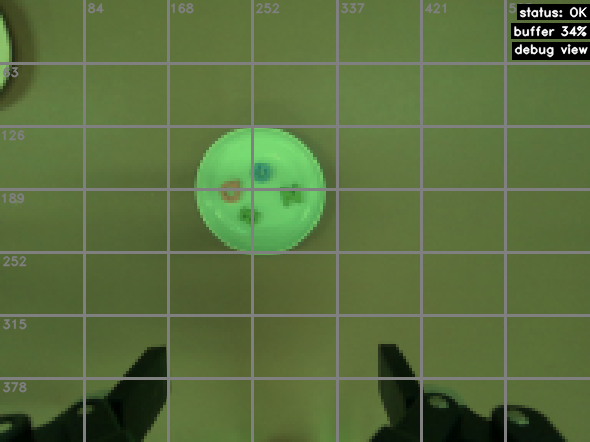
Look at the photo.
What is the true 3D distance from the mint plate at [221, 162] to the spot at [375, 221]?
I'd say 10.2 inches.

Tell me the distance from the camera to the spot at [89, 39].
The depth is 20.9 inches.

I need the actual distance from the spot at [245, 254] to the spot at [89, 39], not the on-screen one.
It's about 15.9 inches.

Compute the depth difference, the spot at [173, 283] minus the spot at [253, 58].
About 3.6 inches further away.

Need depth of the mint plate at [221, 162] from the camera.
21.7 inches from the camera.

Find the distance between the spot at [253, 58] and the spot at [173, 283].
Close to 15.3 inches.

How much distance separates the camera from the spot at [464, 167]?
21.2 inches from the camera.

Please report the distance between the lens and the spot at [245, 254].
I'd estimate 23.4 inches.

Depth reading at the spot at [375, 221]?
The spot at [375, 221] sits about 22.4 inches away.

